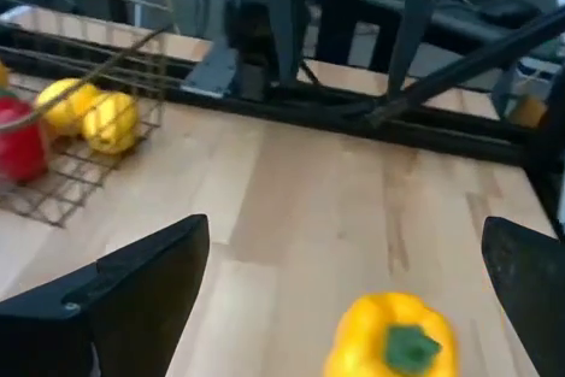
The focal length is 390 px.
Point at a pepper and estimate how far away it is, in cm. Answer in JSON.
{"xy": [392, 335], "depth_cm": 21.8}
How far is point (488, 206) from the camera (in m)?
0.426
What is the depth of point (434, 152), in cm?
48.8
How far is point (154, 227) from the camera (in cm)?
33.4
